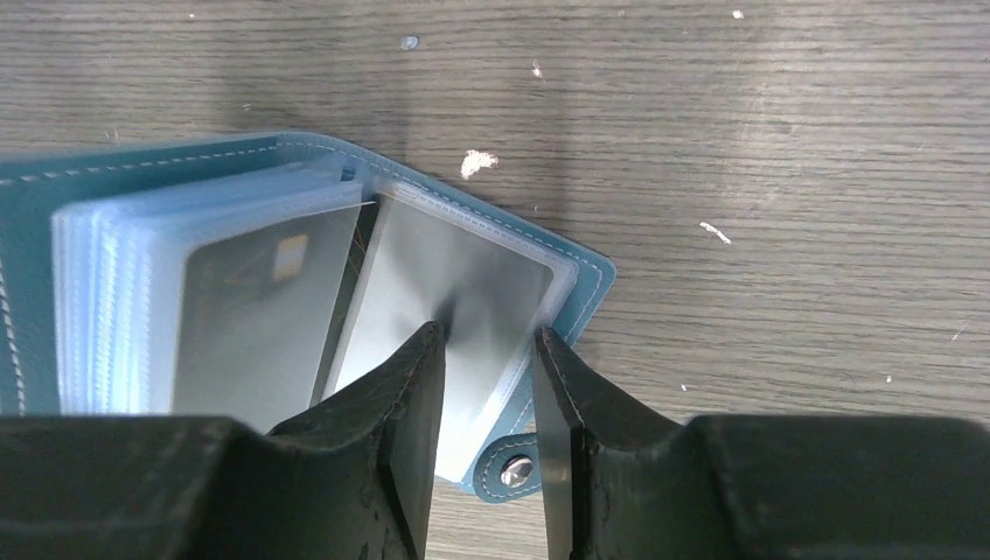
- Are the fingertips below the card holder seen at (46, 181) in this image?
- yes
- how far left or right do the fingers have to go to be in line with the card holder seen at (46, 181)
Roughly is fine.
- left by 0.07 m
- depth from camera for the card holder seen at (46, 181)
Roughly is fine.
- 0.08 m
